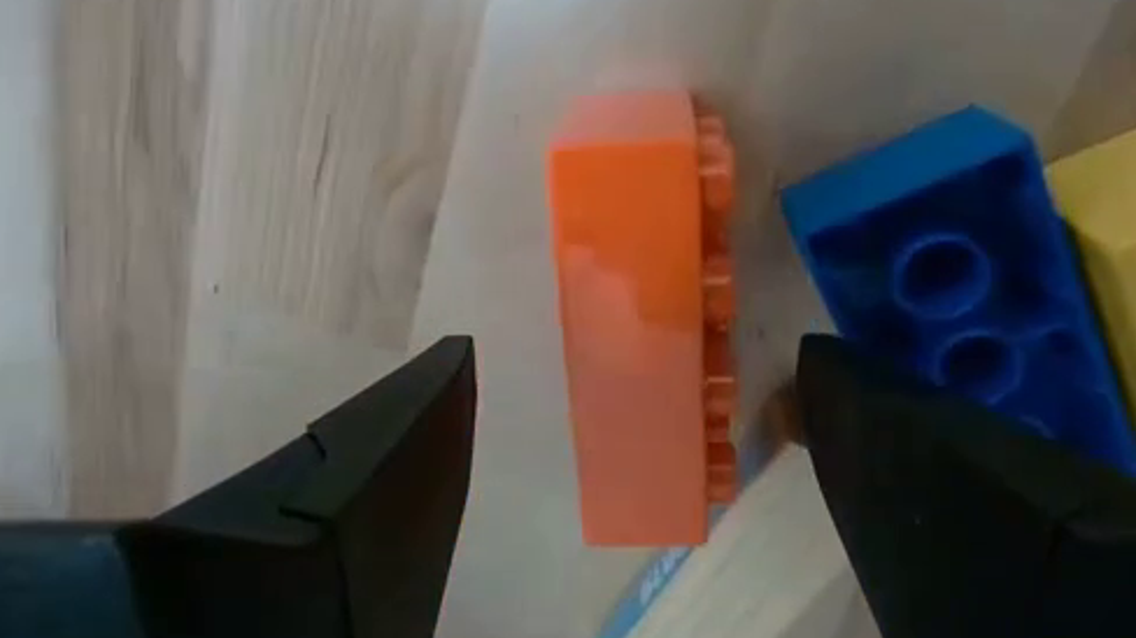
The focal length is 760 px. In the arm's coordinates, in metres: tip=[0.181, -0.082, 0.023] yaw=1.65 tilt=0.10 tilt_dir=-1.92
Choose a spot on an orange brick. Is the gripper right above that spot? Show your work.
Orange brick: at (634, 315)
Going straight down, the gripper lands at: (635, 373)
Offset right in the image ≈ 0.000 m
Offset up in the image ≈ 0.011 m
Image right, in the arm's axes = (cos(yaw), sin(yaw)) = (cos(1.65), sin(1.65)) = (-0.079, 0.997)
Image up, in the arm's axes = (-sin(yaw), cos(yaw)) = (-0.997, -0.079)
Move = offset right · image right + offset up · image up = 0.000 · (-0.079, 0.997) + 0.011 · (-0.997, -0.079) = (-0.011, -0.001) m
Goal = tip + move = (0.181, -0.082) + (-0.011, -0.001) = (0.170, -0.083) m
Length of the move = √((-0.011)² + (-0.001)²) = 0.011 m
Lined up (within 0.02 m)? 0.011 < 0.02, so yes
